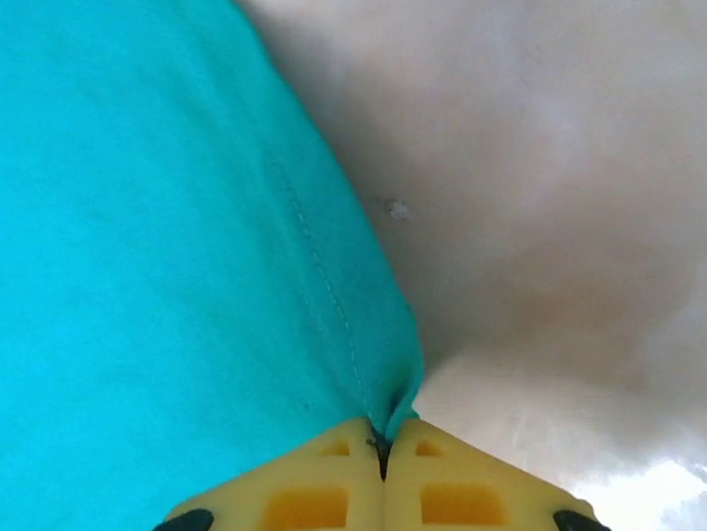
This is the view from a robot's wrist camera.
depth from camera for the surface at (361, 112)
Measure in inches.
Roughly 4.3 inches from the viewpoint.
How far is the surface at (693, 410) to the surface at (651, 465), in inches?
approx 0.5 inches
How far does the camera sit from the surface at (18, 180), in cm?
The surface at (18, 180) sits about 15.9 centimetres away.
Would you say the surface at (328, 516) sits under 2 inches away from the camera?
no
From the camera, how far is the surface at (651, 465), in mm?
95 millimetres.
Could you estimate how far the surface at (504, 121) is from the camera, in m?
Maybe 0.095 metres.
